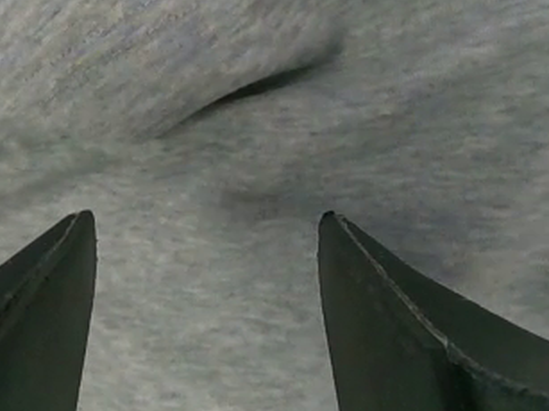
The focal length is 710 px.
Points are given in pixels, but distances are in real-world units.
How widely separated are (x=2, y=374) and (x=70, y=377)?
40 millimetres

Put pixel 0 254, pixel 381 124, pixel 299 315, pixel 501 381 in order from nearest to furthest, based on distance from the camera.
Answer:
pixel 501 381 < pixel 381 124 < pixel 299 315 < pixel 0 254

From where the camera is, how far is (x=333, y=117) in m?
0.160

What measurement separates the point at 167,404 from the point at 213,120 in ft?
0.276

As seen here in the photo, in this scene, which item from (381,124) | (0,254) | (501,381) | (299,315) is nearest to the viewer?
(501,381)

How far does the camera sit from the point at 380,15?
0.519ft

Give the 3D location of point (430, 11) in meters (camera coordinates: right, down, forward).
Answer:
(0.034, -0.042, 0.154)

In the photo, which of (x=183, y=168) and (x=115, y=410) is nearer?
(x=183, y=168)

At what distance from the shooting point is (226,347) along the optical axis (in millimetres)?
190

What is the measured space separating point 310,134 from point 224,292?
5.1cm

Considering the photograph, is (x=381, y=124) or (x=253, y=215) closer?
(x=381, y=124)

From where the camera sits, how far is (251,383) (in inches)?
7.47

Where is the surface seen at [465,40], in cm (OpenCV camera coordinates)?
(4.0, -3.5, 15.0)

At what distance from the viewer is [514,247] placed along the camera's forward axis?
6.39 inches

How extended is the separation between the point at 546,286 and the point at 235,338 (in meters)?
0.077

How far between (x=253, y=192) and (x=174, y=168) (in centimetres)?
2.2

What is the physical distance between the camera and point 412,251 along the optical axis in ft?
0.553

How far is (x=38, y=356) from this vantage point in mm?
99

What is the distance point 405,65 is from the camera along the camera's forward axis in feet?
0.518

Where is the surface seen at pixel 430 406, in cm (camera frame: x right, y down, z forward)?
(1.7, 2.1, 7.9)

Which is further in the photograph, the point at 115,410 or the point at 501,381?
the point at 115,410

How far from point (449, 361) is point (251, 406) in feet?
0.401

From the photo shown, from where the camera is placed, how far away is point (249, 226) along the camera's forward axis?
0.595 ft
